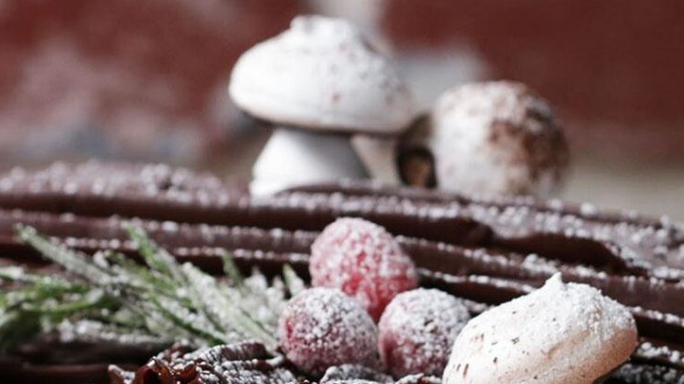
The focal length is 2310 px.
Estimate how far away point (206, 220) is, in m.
0.456
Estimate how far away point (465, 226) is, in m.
0.440
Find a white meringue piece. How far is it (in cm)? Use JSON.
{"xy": [534, 354], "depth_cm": 37.4}
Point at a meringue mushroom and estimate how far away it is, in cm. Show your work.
Location: (317, 100)
Edge pixels: (251, 191), (364, 37)
Apparent size = √((364 - 251)² + (191 - 37)²) = 191 px
Physical size ≈ 3.8 cm
Depth = focal length × physical size / apparent size = 2310 × 3.8 / 191 = 46.0 cm
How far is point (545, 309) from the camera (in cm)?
37.8
